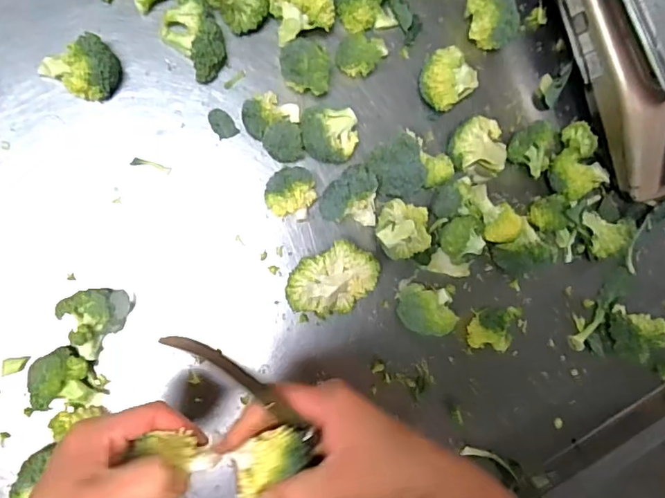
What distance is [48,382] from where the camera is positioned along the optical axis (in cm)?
41.9

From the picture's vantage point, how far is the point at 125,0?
1.521ft

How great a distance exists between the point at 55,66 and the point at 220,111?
0.14m

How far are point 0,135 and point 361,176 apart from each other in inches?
12.40

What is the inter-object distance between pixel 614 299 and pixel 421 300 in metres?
0.21

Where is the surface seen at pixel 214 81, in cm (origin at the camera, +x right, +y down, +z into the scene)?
(-10.8, -15.4, 47.8)

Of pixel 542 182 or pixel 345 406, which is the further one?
pixel 542 182

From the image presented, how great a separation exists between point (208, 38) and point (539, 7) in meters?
0.33

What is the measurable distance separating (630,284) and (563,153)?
0.15m

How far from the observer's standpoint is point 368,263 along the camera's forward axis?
456 mm

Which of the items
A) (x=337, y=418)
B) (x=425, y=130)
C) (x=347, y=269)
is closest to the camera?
(x=337, y=418)

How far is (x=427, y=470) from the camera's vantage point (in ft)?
1.09

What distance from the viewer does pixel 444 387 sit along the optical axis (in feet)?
1.67

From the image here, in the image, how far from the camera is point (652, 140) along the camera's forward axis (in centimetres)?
48.4

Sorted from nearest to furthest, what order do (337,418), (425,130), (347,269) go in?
(337,418)
(347,269)
(425,130)

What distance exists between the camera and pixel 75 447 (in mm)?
300

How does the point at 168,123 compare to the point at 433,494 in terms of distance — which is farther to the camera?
the point at 168,123

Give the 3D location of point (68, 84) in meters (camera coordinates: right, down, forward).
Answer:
(-0.220, -0.138, 0.435)

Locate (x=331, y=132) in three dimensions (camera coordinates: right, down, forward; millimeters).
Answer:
(-1, -104, 462)

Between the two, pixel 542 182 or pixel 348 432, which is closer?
pixel 348 432

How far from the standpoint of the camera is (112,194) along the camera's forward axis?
0.47m

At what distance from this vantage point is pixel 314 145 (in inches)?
18.05

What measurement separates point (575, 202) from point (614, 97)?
0.10 m
